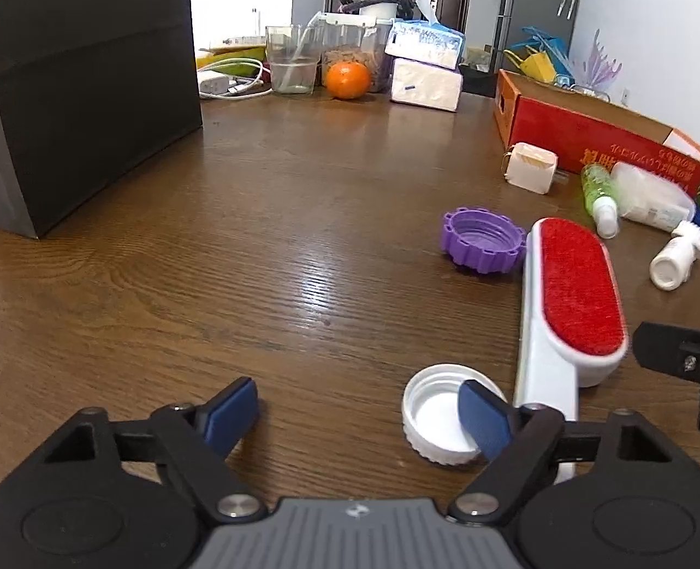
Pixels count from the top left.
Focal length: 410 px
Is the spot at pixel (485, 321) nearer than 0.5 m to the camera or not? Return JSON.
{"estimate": true}
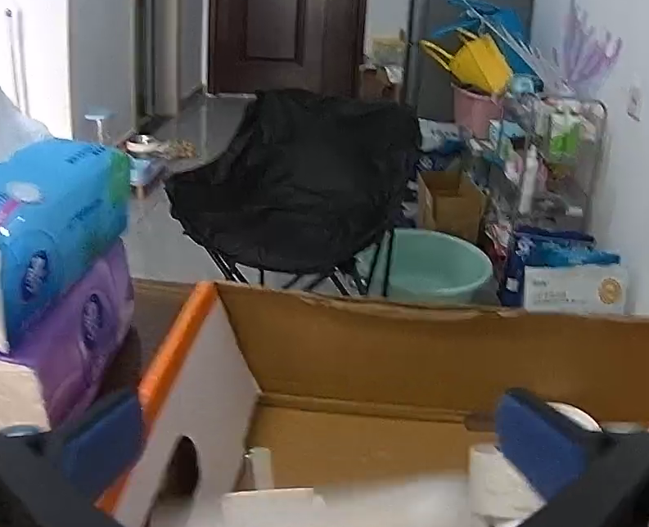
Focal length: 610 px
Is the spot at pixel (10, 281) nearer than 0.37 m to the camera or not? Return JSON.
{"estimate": true}
